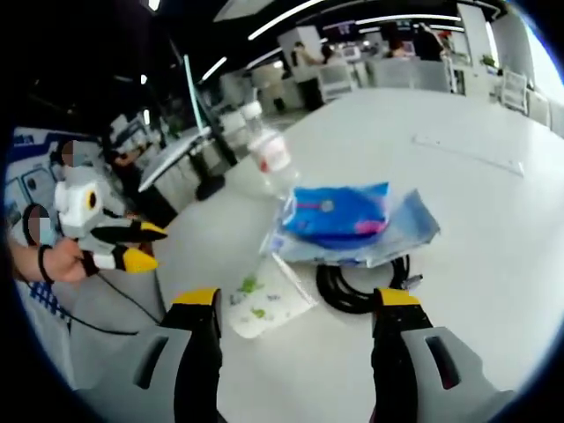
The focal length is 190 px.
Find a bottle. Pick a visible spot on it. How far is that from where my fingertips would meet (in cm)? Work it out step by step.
Where the fingertips would meet: pixel (306, 282), depth: about 12.8 cm
Bottle: pixel (269, 152), depth: about 27.2 cm
Ahead = object depth - fingertip depth = 27.2 - 12.8 = 14.4 cm
Right of the fingertips: about -4.4 cm
Down from the fingertips: about -13.8 cm
Straight-line distance = sqrt(ahead^2 + right^2 + down^2) = sqrt(14.4^2 + (-4.4)^2 + (-13.8)^2) = 20.4 cm
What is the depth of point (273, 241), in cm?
24.2
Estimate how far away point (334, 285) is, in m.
0.18
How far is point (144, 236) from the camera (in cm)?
21.9
